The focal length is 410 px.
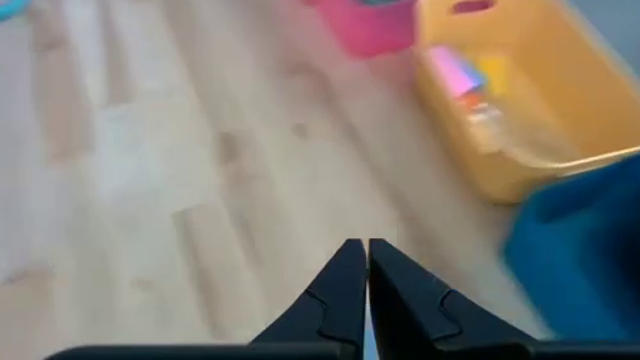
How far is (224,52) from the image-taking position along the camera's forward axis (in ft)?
1.415

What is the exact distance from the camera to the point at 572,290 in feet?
0.827

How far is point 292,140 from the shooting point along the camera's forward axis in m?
0.375

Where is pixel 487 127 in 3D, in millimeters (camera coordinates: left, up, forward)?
(-161, 50, 392)

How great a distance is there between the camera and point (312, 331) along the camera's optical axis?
0.061 m

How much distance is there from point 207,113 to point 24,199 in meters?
0.159

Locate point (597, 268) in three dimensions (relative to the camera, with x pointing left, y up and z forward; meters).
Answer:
(-0.222, -0.070, 0.319)

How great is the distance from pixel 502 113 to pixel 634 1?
2.448 metres

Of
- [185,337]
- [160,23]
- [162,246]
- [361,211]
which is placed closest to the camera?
[185,337]

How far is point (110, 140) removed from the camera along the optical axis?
0.361 meters

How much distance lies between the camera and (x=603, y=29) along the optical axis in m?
1.991

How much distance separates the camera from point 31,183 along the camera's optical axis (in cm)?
33.4

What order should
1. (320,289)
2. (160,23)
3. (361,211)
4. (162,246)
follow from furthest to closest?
1. (160,23)
2. (361,211)
3. (162,246)
4. (320,289)

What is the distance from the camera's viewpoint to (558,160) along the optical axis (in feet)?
1.223

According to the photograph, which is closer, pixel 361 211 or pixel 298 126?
pixel 361 211

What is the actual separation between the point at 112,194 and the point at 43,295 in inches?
3.39

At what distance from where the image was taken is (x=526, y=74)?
425mm

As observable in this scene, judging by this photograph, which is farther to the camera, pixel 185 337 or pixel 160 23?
pixel 160 23

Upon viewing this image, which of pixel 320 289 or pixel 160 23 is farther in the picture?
pixel 160 23

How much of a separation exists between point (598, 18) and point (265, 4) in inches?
87.82

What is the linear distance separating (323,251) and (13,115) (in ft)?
0.976

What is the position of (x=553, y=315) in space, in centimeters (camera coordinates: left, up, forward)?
(-16.2, -9.4, 27.8)

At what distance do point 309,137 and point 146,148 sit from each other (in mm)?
141
